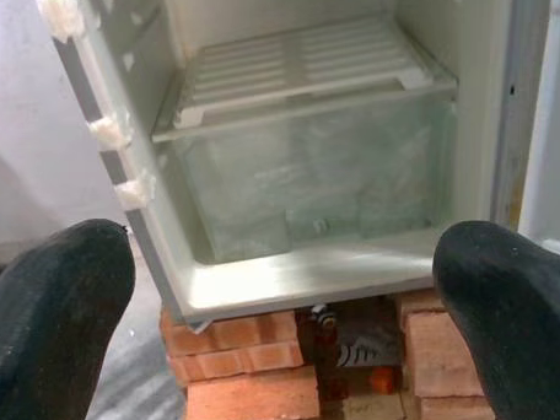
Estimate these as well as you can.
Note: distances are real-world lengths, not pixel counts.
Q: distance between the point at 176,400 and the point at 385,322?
roughly 39.6 cm

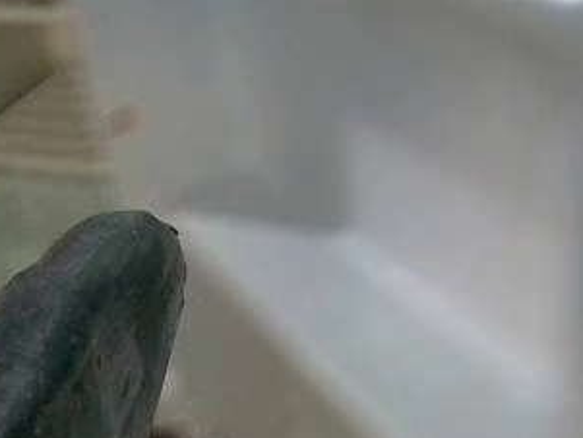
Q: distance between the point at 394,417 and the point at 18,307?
roughly 28.1 cm

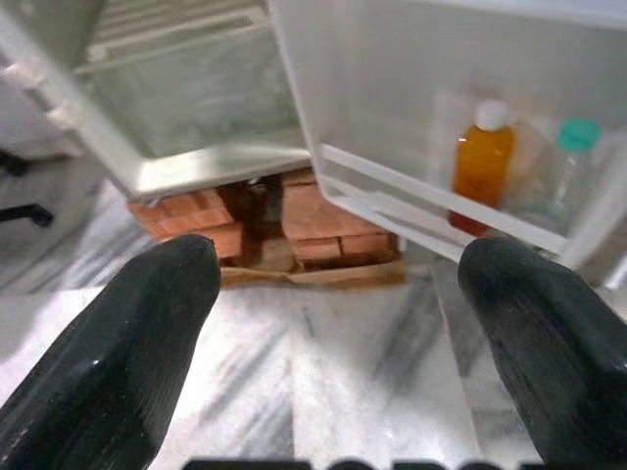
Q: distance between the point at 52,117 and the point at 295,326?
roughly 58.0 cm

